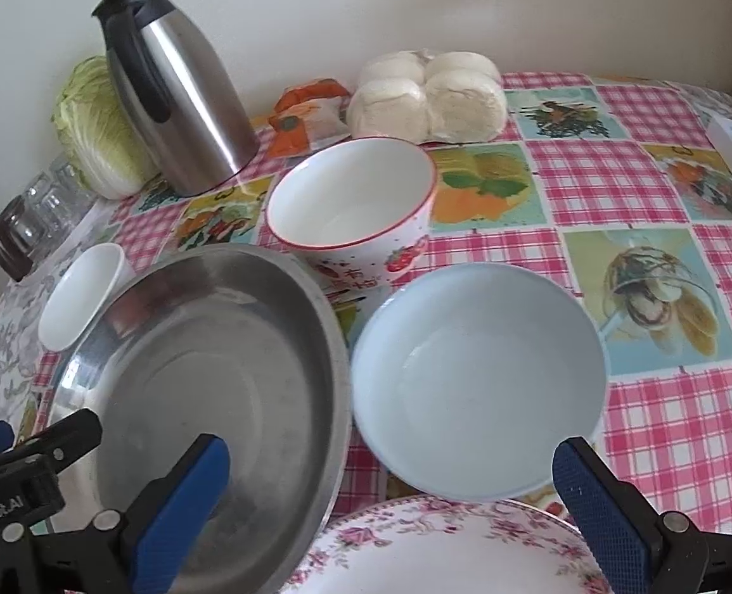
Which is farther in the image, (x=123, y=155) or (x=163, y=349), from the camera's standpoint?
(x=123, y=155)

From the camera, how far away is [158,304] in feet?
0.839

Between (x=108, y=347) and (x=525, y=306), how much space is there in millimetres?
283

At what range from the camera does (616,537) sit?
59 millimetres

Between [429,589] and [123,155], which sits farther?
[123,155]

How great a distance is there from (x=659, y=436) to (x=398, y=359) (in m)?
0.155

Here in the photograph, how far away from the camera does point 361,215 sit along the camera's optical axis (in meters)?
0.308

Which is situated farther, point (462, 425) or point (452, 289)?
point (452, 289)

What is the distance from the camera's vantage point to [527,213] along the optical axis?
0.275 meters

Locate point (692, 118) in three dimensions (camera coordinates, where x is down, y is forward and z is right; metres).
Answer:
(-0.228, 0.307, 0.386)

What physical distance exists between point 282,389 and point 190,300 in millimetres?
104

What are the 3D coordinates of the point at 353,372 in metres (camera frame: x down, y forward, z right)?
(0.034, 0.172, -0.006)

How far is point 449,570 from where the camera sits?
148 mm

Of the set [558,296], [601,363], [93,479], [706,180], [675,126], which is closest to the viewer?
[601,363]

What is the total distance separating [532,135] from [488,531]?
34.5 cm

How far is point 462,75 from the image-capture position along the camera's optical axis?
0.297 meters

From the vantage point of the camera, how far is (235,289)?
239 mm

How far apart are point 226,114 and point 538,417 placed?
42.3 cm

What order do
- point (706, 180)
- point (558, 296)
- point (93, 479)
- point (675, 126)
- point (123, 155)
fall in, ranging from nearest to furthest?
point (558, 296) < point (93, 479) < point (706, 180) < point (675, 126) < point (123, 155)

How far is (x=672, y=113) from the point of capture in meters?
0.319

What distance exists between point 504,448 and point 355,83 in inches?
20.20

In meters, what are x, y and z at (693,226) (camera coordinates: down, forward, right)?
(-0.063, 0.228, 0.261)

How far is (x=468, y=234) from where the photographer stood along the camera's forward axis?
10.93 inches
